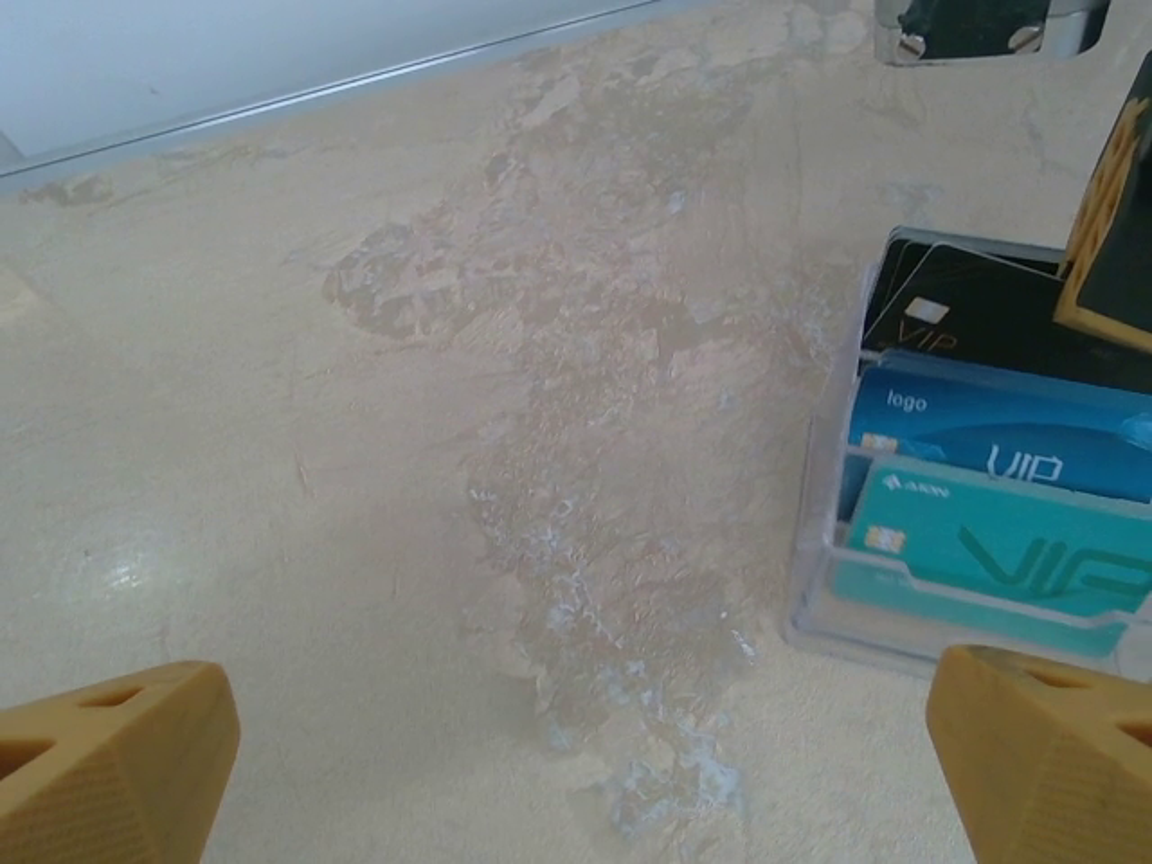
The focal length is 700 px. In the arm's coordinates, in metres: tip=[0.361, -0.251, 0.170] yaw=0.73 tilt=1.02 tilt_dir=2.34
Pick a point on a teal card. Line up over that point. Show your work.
Teal card: at (1066, 553)
Going straight down, the gripper lands at: (598, 792)
Offset right in the image: about 0.140 m
Offset up in the image: about 0.059 m
Image right, in the arm's axes = (cos(yaw), sin(yaw)) = (cos(0.73), sin(0.73)) = (0.745, 0.667)
Image up, in the arm's axes = (-sin(yaw), cos(yaw)) = (-0.667, 0.745)
Move = offset right * image right + offset up * image up = 0.140 * (0.745, 0.667) + 0.059 * (-0.667, 0.745) = (0.065, 0.137) m
New position = tip + move = (0.361, -0.251) + (0.065, 0.137) = (0.426, -0.114) m
Distance to move = sqrt(0.065^2 + 0.137^2) = 0.152 m
Lined up before moving (within 0.02 m)? 0.152 >= 0.02, so no
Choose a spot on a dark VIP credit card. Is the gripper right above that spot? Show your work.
Dark VIP credit card: at (969, 306)
Going straight down, the gripper lands at: (598, 792)
Offset right in the image: about 0.120 m
Offset up in the image: about 0.130 m
Image right, in the arm's axes = (cos(yaw), sin(yaw)) = (cos(0.73), sin(0.73)) = (0.745, 0.667)
Image up, in the arm's axes = (-sin(yaw), cos(yaw)) = (-0.667, 0.745)
Move = offset right * image right + offset up * image up = 0.120 * (0.745, 0.667) + 0.130 * (-0.667, 0.745) = (0.003, 0.177) m
New position = tip + move = (0.361, -0.251) + (0.003, 0.177) = (0.364, -0.074) m
Distance to move = sqrt(0.003^2 + 0.177^2) = 0.177 m
Lined up (within 0.02 m)? 0.177 >= 0.02, so no
